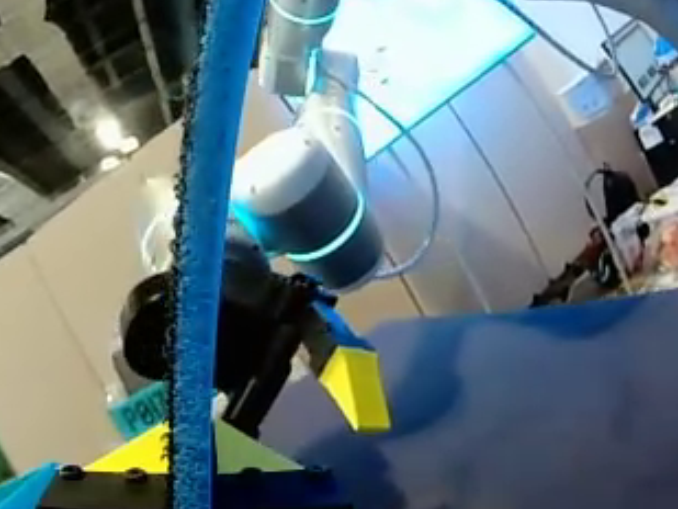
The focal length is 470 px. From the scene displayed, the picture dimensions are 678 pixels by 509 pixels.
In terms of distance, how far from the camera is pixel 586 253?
245.4cm

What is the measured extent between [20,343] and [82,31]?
529.5cm

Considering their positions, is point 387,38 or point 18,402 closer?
point 387,38

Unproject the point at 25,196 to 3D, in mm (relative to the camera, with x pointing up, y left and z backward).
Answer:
(1016, 5273, -6550)

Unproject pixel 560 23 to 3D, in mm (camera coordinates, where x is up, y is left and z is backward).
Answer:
(1292, -1420, -2290)

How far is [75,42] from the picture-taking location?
541.8 centimetres

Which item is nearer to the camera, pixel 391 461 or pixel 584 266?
pixel 391 461

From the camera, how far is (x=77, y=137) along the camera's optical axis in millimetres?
6847

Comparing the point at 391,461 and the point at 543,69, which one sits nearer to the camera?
the point at 391,461

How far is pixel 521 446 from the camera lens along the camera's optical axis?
316mm

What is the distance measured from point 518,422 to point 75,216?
237.4 centimetres

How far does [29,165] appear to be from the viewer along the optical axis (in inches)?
258.10

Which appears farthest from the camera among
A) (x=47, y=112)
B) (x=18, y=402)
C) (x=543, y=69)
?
(x=47, y=112)

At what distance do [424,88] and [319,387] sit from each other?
1391 millimetres

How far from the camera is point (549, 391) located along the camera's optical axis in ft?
1.190

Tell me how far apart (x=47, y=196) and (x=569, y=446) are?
849.4 centimetres

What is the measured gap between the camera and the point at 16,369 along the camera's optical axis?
2046 mm

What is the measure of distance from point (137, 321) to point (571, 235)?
2754 mm

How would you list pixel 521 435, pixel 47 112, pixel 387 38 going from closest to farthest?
pixel 521 435
pixel 387 38
pixel 47 112

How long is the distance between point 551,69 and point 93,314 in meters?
3.080

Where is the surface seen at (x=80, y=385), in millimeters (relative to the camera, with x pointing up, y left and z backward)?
(-714, 1325, -2100)

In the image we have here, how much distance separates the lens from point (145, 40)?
619.9 cm

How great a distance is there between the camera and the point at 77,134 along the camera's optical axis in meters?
6.836
